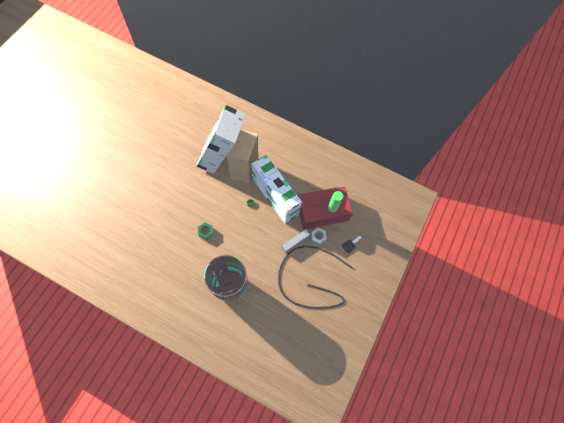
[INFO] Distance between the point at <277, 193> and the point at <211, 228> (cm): 17
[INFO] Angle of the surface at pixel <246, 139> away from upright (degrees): 90
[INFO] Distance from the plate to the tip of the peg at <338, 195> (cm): 7
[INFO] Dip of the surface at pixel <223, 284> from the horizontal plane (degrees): 0
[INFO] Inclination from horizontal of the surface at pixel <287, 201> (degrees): 1
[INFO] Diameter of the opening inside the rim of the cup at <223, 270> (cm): 8
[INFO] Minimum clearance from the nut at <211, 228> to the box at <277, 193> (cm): 14
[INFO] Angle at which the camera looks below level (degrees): 69
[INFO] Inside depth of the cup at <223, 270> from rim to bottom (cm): 11
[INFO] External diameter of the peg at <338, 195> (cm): 2
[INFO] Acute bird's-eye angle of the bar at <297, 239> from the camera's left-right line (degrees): 36
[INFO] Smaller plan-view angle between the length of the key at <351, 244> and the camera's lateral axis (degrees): 38
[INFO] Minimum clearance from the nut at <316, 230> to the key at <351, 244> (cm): 4
